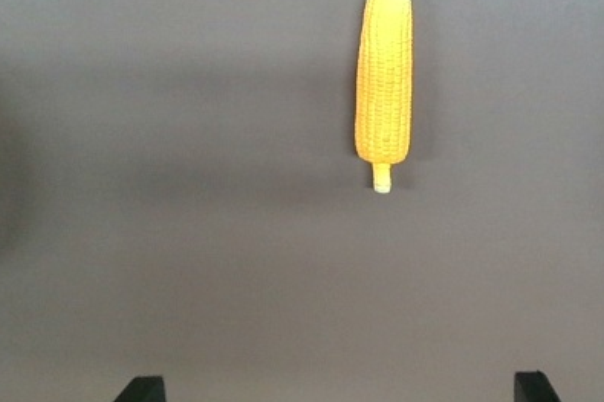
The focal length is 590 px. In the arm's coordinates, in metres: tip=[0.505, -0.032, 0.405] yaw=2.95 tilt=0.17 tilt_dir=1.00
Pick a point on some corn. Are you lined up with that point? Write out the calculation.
Corn: at (383, 121)
Where the gripper would land: (391, 121)
Gap right in the picture ≈ -0.008 m
Gap up in the picture ≈ -0.001 m
Picture right, in the arm's axes = (cos(yaw), sin(yaw)) = (cos(2.95), sin(2.95)) = (-0.982, 0.190)
Picture up, in the arm's axes = (-sin(yaw), cos(yaw)) = (-0.190, -0.982)
Move = gap right · picture right + gap up · picture up = -0.008 · (-0.982, 0.190) + (-0.001) · (-0.190, -0.982) = (0.008, -0.001) m
Target = tip + move = (0.505, -0.032) + (0.008, -0.001) = (0.513, -0.033) m
Distance to move = √(0.008² + (-0.001)²) = 0.008 m
Lined up (within 0.02 m)? 0.008 < 0.02, so yes
